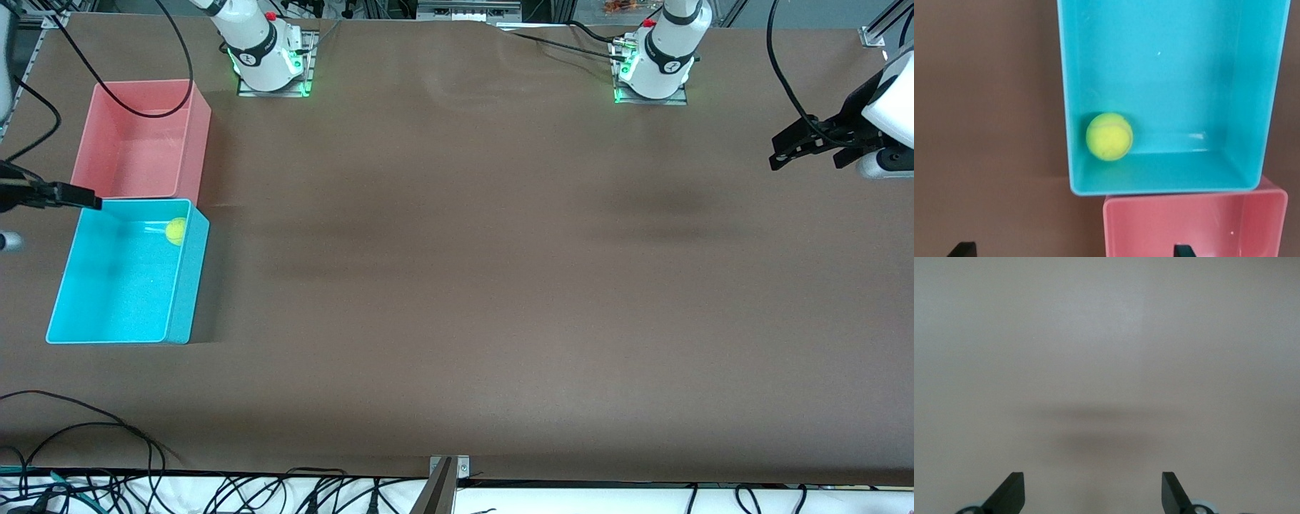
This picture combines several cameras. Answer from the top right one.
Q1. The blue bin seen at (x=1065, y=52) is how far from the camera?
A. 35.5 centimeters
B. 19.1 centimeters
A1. A

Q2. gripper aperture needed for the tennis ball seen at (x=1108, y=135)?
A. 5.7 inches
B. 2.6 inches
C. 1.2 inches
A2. B

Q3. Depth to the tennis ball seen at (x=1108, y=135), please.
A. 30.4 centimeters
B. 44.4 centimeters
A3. B

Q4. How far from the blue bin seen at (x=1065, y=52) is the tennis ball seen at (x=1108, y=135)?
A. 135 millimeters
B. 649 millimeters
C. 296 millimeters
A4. A

